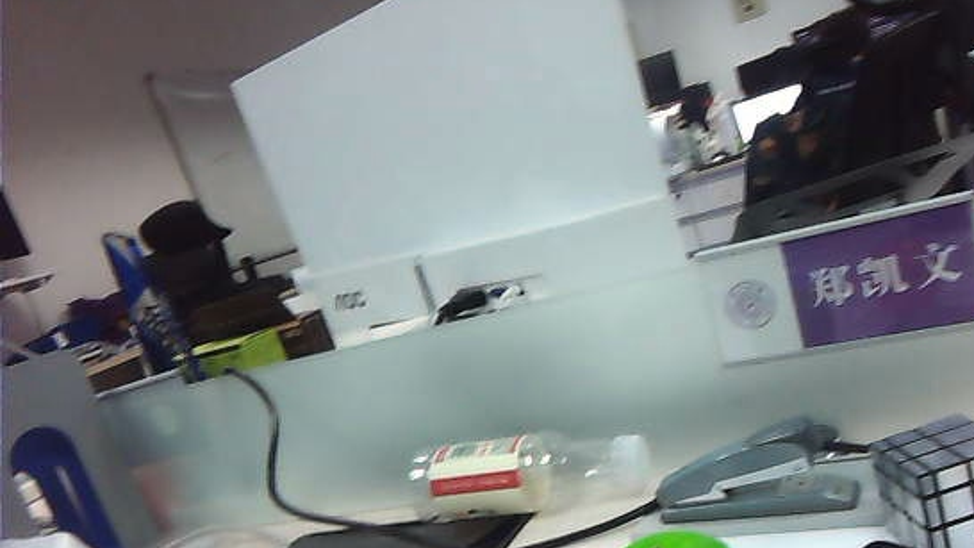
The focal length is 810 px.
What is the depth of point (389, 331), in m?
0.979
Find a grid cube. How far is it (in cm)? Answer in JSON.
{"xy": [949, 477], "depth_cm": 42.5}
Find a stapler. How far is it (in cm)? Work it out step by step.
Position in the image: (759, 477)
Endpoints: (753, 434), (760, 516)
Size in the image = √((760 − 753)² + (516 − 434)²) = 82 px
Real size ≈ 5.5 cm
Depth = focal length × real size / size in the image = 810 × 5.5 / 82 = 54.3 cm
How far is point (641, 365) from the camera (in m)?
0.641
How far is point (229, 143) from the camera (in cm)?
483.3
